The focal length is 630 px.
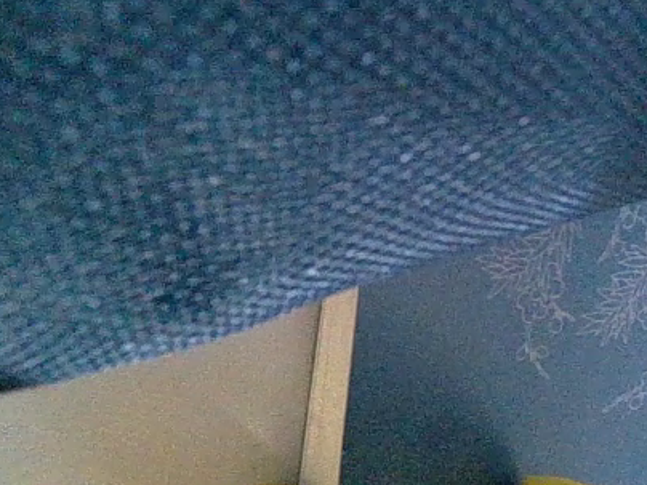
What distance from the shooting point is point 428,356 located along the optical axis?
7.7 cm

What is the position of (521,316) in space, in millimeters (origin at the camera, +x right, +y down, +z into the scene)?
(27, 10, 83)

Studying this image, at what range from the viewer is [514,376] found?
0.083 meters

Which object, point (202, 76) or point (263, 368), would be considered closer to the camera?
point (202, 76)

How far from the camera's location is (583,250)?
8.5cm

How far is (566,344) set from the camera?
0.283 ft

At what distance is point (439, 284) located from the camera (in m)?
0.077

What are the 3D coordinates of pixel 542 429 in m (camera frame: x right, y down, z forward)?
(0.031, 0.027, 0.087)

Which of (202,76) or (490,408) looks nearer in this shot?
(202,76)

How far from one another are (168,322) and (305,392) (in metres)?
0.024

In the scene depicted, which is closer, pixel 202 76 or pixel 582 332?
pixel 202 76

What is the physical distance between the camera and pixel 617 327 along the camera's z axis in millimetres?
90

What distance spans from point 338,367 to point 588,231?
0.133ft

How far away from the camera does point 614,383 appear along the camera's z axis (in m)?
0.091

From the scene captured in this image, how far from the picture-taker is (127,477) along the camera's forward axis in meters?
0.076

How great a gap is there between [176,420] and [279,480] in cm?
1.6

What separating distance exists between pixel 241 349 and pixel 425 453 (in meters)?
0.028

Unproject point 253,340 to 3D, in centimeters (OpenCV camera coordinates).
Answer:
(-0.8, 1.1, 7.3)

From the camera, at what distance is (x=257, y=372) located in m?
0.074

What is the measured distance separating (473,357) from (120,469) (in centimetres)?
4.5

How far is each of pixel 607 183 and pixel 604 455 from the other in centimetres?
4.8
